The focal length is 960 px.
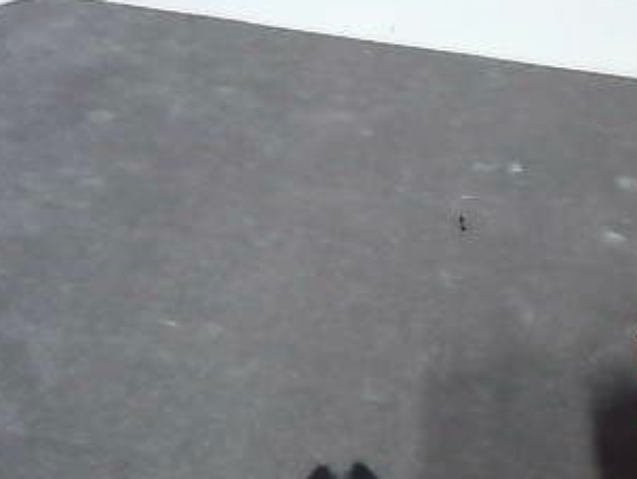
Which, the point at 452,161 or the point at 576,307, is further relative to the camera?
the point at 452,161

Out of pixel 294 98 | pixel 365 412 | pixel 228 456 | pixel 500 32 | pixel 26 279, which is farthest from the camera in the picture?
pixel 500 32

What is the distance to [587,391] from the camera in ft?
1.225

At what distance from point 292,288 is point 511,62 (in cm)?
39.3

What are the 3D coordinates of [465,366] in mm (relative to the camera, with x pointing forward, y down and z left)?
(380, 51, -59)

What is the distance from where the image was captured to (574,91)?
0.694 metres

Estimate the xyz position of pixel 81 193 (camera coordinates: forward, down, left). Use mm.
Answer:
(475, -23, 116)

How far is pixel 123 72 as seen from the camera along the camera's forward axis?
0.637 m

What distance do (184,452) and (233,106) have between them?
0.317 metres

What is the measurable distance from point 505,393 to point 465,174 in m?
0.201

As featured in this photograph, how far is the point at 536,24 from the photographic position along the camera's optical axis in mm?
723

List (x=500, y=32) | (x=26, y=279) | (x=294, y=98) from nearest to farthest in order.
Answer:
(x=26, y=279) < (x=294, y=98) < (x=500, y=32)

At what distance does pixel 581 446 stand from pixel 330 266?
0.144 m

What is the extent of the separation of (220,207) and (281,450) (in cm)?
17.8

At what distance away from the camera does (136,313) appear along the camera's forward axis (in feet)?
1.274

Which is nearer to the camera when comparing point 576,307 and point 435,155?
point 576,307

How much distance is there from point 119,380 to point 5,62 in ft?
1.157

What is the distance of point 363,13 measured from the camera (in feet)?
2.418

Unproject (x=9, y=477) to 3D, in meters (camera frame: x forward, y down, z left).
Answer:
(0.304, 0.075, 0.097)

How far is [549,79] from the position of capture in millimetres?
714

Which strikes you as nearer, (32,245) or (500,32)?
(32,245)

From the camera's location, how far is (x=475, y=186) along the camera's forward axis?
20.82 inches

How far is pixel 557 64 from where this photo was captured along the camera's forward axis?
28.97 inches
